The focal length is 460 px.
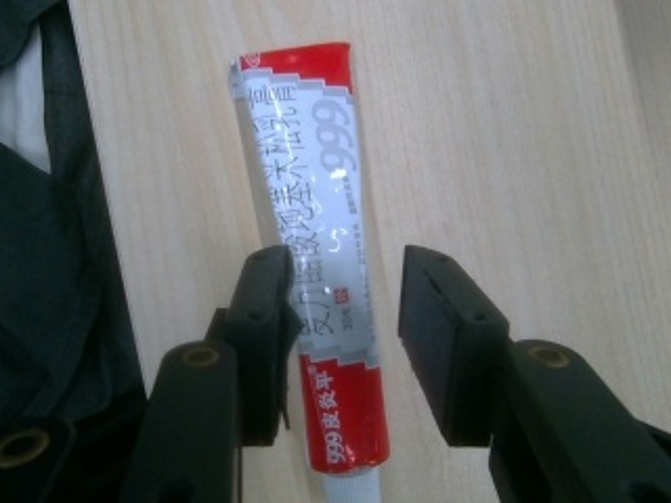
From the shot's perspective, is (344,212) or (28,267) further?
(28,267)

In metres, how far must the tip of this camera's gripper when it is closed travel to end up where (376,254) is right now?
0.022

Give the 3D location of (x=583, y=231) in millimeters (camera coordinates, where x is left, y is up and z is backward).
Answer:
(-72, 6, -138)

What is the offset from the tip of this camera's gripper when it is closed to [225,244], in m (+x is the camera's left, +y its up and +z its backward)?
(0.032, 0.008, -0.013)

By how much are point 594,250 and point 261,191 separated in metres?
0.098

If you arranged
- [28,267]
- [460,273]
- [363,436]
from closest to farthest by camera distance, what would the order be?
1. [460,273]
2. [363,436]
3. [28,267]

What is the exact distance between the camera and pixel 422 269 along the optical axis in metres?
0.091

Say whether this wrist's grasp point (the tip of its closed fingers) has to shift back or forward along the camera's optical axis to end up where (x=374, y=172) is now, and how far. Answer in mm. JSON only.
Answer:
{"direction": "forward", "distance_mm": 18}

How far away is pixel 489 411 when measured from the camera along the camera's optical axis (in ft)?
0.247

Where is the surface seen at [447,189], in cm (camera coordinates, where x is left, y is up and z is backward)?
(-3.2, 1.8, -13.4)

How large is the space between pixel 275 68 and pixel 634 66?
0.106 metres

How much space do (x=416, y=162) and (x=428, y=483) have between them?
3.61 inches

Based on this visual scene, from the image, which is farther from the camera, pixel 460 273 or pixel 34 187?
pixel 34 187

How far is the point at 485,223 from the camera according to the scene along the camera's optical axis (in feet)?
0.443

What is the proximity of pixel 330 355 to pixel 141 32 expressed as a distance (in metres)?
0.103

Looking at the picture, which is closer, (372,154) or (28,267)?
(372,154)

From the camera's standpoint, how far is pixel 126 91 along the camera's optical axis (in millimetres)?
123

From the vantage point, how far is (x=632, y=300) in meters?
0.140

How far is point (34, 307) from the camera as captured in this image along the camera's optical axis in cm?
19.3

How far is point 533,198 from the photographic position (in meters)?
0.137

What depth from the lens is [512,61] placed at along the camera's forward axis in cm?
13.6

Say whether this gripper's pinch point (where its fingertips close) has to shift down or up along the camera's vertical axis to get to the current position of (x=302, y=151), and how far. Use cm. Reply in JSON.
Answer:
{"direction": "up", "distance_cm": 3.3}

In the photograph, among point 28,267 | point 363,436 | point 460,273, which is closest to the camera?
point 460,273

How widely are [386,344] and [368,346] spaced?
0.016m

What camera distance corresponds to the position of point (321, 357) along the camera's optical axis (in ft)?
0.385

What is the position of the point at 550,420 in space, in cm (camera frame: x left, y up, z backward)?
(-2.7, -2.1, -5.8)

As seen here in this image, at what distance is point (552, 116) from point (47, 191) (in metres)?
0.201
